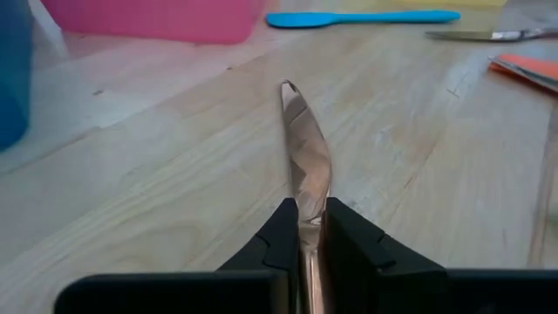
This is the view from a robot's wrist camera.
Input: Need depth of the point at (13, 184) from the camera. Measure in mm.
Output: Depth: 136 mm.
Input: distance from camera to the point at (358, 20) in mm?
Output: Close to 316 mm.
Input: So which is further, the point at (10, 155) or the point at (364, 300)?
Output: The point at (10, 155) lies farther out.
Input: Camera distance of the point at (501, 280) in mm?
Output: Estimated at 35 mm.
